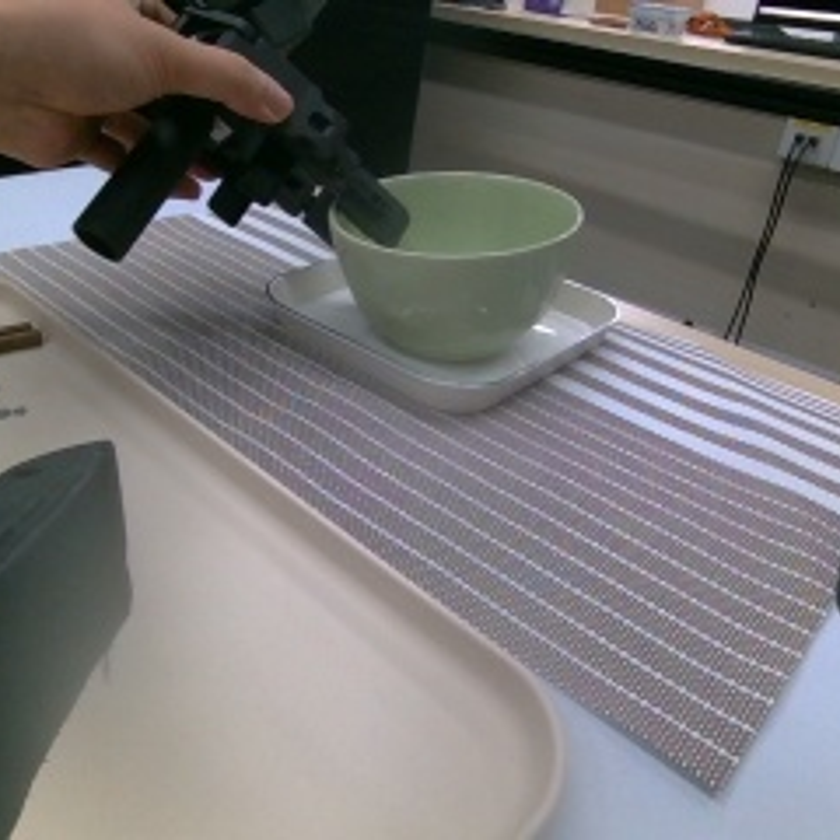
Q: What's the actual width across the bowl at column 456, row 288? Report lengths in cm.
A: 10.2
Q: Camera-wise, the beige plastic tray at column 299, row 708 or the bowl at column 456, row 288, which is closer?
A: beige plastic tray
